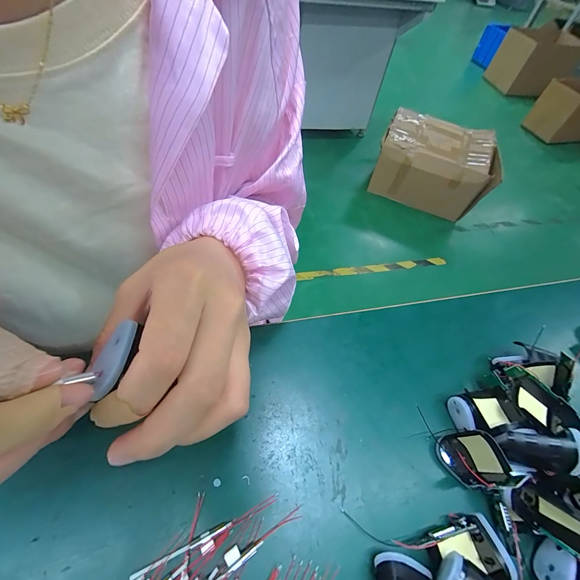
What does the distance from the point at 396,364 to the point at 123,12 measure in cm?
30.8

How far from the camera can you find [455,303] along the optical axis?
1.030ft

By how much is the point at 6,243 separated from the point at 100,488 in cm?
17.5

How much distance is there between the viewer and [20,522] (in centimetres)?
18.7

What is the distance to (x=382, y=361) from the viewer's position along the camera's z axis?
267 millimetres

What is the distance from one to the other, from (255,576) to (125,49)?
1.049ft

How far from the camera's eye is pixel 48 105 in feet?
0.509

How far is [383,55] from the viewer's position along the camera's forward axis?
1563 mm

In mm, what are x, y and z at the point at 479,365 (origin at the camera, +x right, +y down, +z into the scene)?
(178, 71, 269)

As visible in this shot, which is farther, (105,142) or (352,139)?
(352,139)

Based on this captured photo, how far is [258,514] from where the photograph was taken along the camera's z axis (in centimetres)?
19.6

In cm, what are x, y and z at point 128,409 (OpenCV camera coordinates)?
(-6.1, 4.5, 10.9)

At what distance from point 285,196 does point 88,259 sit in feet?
0.622

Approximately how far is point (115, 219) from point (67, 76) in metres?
0.080

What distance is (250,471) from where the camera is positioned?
0.689 ft

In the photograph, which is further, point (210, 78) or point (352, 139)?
point (352, 139)

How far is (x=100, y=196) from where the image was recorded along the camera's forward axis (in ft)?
0.618

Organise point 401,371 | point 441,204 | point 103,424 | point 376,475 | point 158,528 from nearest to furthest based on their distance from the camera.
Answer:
point 103,424 < point 158,528 < point 376,475 < point 401,371 < point 441,204

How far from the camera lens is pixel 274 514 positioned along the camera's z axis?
19.7 cm

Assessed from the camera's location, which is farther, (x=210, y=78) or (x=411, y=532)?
(x=411, y=532)

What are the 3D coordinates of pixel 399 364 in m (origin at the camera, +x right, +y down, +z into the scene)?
(0.103, 0.070, 0.269)

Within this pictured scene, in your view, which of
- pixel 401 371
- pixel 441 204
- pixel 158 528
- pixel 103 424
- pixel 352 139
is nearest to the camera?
pixel 103 424

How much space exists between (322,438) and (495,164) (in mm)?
1722
